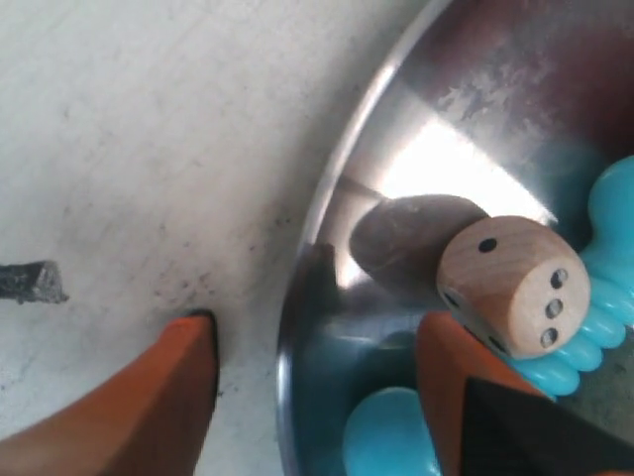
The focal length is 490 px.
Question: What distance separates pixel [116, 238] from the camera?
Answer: 4.3 inches

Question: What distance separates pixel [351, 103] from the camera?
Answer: 4.8 inches

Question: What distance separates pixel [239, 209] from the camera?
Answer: 4.6 inches

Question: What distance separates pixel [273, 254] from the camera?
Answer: 4.9 inches

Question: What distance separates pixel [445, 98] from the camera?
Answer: 5.0 inches

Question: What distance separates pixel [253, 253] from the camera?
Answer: 4.8 inches

